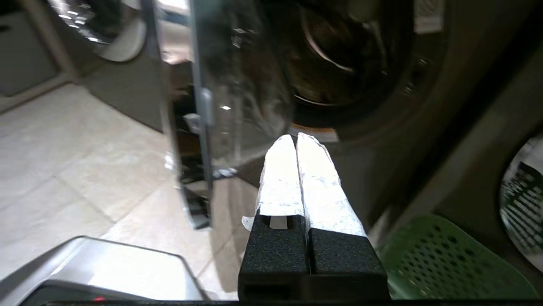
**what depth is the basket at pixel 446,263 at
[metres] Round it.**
Its depth is about 0.66 m.

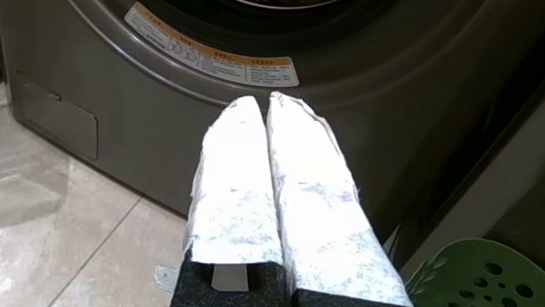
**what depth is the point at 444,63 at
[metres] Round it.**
Its depth is about 0.58 m.

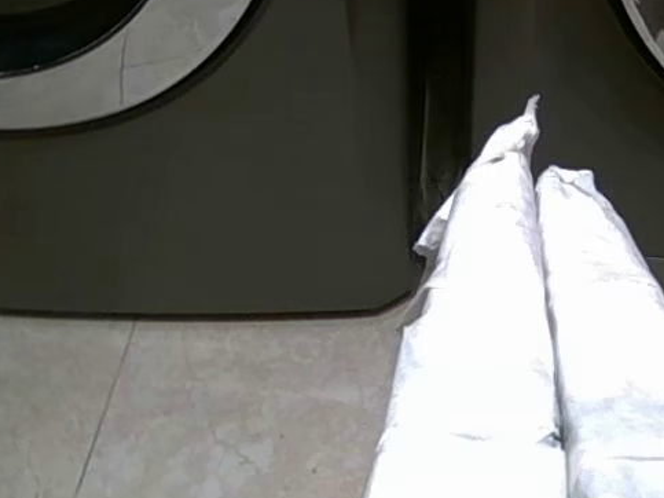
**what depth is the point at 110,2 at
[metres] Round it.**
Its depth is about 0.71 m.

